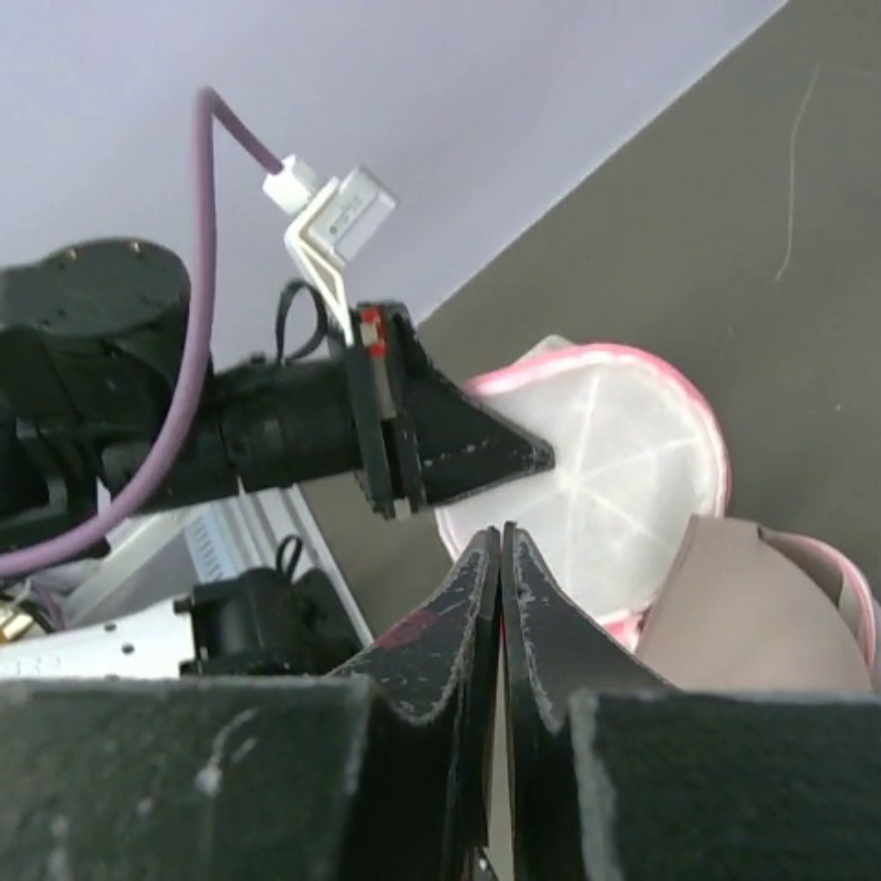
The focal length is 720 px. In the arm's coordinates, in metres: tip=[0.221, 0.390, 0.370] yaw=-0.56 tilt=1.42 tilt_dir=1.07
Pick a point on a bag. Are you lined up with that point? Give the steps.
Bag: pixel (604, 460)
Spot straight below the gripper: (744, 758)
Offset right in the image ≈ -0.032 m
Offset up in the image ≈ 0.131 m
Image right, in the arm's axes = (cos(yaw), sin(yaw)) = (cos(-0.56), sin(-0.56)) = (0.847, -0.531)
Image up, in the arm's axes = (-sin(yaw), cos(yaw)) = (0.531, 0.847)
Move = offset right × image right + offset up × image up = -0.032 × (0.847, -0.531) + 0.131 × (0.531, 0.847) = (0.042, 0.128) m
Goal = tip + move = (0.221, 0.390) + (0.042, 0.128) = (0.263, 0.518) m
Length of the move = √(0.042² + 0.128²) = 0.135 m
Lined up (within 0.02 m)? 0.135 ≥ 0.02, so no
